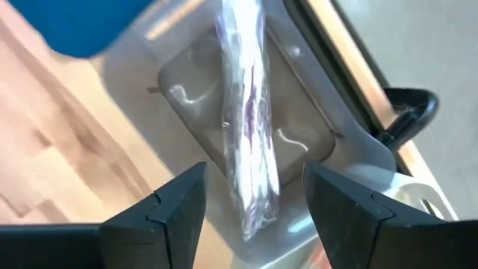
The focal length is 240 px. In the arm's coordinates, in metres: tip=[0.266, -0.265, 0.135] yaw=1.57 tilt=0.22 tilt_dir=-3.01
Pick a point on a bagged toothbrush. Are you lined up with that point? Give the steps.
Bagged toothbrush: pixel (250, 128)
Where the gripper would land: (254, 140)
Gap right in the picture ≈ -0.003 m
Gap up in the picture ≈ 0.010 m
Picture right, in the arm's axes = (cos(yaw), sin(yaw)) = (cos(1.57), sin(1.57)) = (0.001, 1.000)
Picture up, in the arm's axes = (-sin(yaw), cos(yaw)) = (-1.000, 0.001)
Move = gap right * picture right + gap up * picture up = -0.003 * (0.001, 1.000) + 0.010 * (-1.000, 0.001) = (-0.010, -0.003) m
Target = tip + move = (0.266, -0.265) + (-0.010, -0.003) = (0.256, -0.268) m
Distance to move = sqrt((-0.010)^2 + (-0.003)^2) = 0.010 m
Lined up (within 0.02 m)? 0.010 < 0.02, so yes
